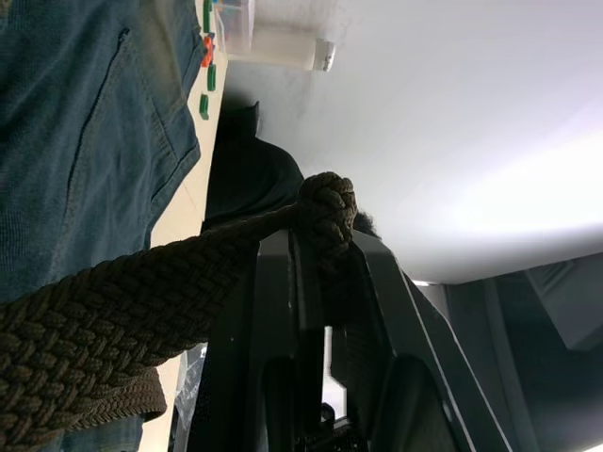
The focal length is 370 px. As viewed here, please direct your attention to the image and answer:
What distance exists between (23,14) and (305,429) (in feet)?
0.62

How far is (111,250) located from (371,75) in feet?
2.44

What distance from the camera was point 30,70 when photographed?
0.519 feet

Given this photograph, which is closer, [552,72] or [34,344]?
[34,344]

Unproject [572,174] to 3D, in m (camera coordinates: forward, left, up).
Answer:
(1.210, -0.928, 0.164)

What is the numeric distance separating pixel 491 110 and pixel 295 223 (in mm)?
1022

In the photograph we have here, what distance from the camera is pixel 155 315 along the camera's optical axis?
95mm

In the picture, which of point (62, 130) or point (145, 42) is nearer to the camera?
point (62, 130)

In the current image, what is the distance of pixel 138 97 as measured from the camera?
0.28 m

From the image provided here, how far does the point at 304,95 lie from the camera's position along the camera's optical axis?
92.7 cm

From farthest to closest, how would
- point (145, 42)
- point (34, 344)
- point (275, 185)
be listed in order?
point (275, 185), point (145, 42), point (34, 344)

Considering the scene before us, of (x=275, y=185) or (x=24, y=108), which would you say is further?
(x=275, y=185)

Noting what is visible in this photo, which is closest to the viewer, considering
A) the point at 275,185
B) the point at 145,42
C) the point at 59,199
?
the point at 59,199

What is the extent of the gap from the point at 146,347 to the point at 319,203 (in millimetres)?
58

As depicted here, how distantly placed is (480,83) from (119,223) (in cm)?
86.6

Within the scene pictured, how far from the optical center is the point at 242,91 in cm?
93.0

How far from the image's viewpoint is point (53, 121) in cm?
17.7

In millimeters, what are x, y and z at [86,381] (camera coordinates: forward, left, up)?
(85, 49, -37)

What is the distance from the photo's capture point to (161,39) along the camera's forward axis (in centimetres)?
31.8

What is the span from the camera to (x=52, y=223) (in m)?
0.19

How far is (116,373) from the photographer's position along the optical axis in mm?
89

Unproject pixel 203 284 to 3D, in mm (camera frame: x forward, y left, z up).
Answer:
(99, 25, -17)

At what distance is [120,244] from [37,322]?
22.5 centimetres
